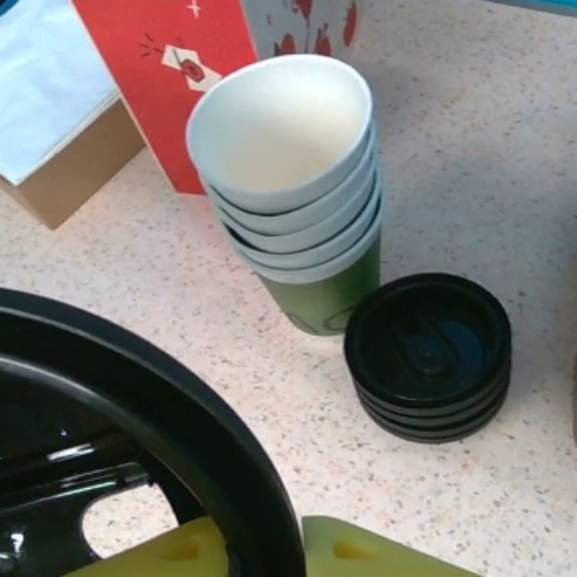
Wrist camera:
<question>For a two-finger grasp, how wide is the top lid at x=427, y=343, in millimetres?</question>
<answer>Around 88 mm across.</answer>
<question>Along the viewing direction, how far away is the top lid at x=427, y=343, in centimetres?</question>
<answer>Estimated at 37.0 cm.</answer>
